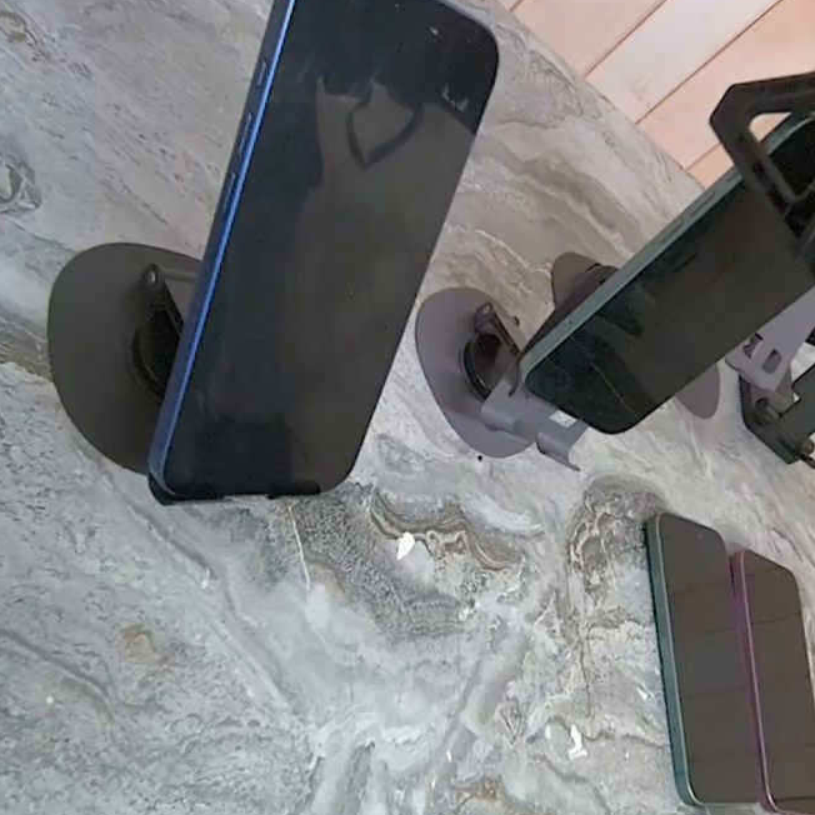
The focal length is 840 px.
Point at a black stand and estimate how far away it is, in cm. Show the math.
Location: (114, 330)
Edges: (84, 437), (135, 245)
Span in the image = √((135 - 84)² + (437 - 245)²) = 199 px
True span ≈ 6.8 cm
Depth = focal length · true span / span in the image = 840 · 6.8 / 199 = 28.7 cm
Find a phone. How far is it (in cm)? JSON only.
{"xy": [373, 80], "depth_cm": 21.7}
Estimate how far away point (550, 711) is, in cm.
36.3
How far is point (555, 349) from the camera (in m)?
0.332
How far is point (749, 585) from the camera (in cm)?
50.4
